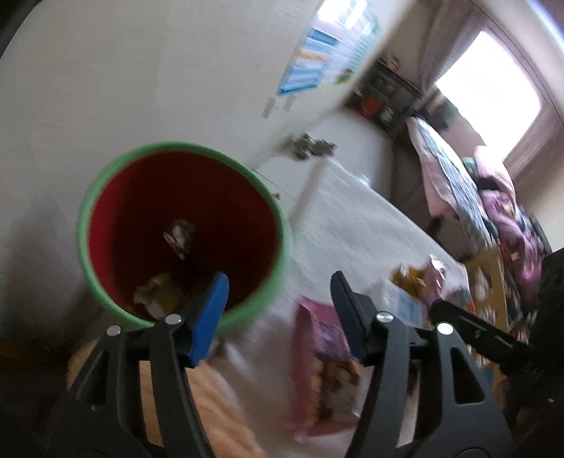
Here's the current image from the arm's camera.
Q: At what distance from the camera does the spot at 366,355 appear?
A: approximately 59 mm
Q: From where this photo was taken, how far away is the spot at 429,195?
A: approximately 774 mm
Q: Would you say the spot at 440,248 sits under 1000 mm away from the camera? Write 1 for yes and 0 for no.
A: 1
Q: What depth would a depth sensor at the camera report for the spot at 111,265?
A: approximately 217 mm
Q: From the camera, how far is the spot at 402,279?
A: approximately 290 mm
Q: Depth to the spot at 459,177, please.
A: approximately 980 mm
Q: Could you work out the distance between the spot at 459,177 and the spot at 440,248?
A: approximately 937 mm
